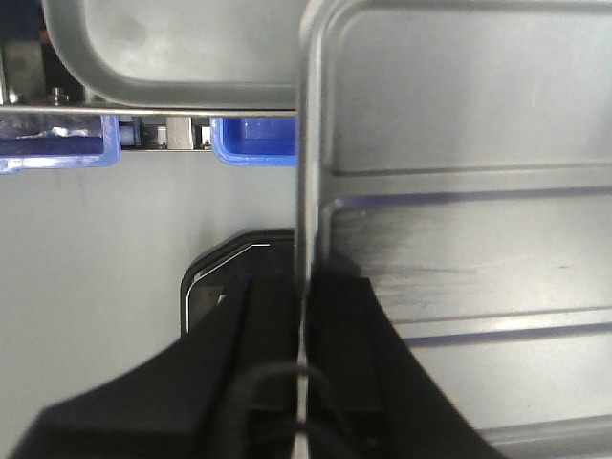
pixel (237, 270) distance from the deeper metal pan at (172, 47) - 27.4 in
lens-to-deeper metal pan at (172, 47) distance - 8.3 in
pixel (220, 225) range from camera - 39.3 in
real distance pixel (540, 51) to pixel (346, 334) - 3.4 in
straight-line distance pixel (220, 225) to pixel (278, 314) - 35.9 in
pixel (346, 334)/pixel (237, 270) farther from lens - Pixel (237, 270)
